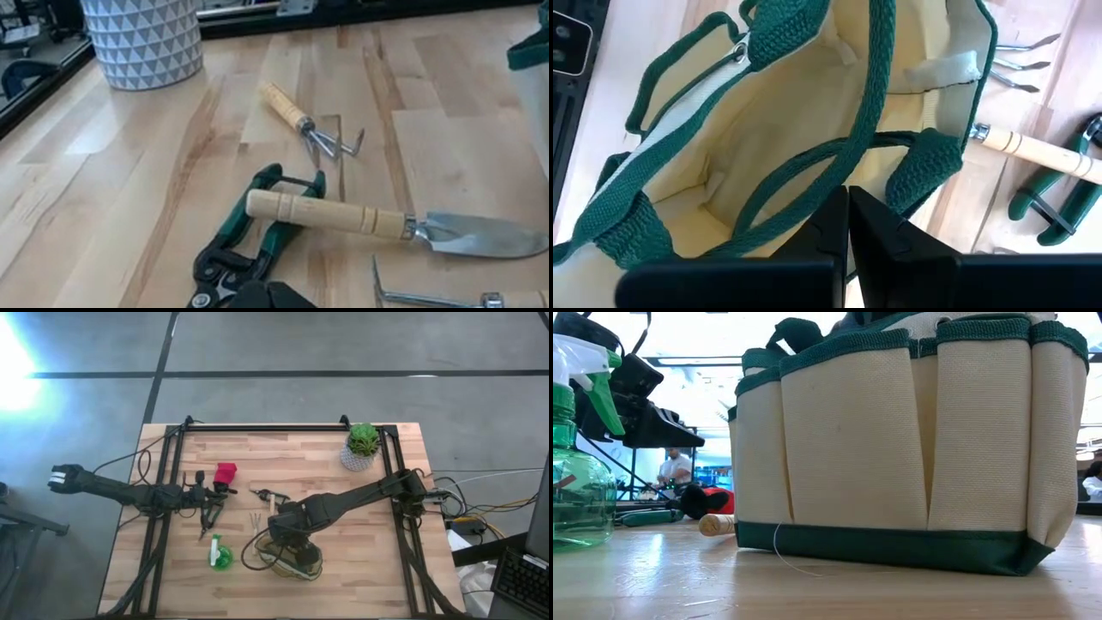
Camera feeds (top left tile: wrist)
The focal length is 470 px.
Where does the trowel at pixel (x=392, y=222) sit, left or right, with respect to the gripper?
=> right
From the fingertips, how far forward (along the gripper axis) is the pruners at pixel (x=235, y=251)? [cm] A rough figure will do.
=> 18
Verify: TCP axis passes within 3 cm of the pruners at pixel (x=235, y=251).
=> No
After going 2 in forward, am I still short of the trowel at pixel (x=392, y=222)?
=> Yes
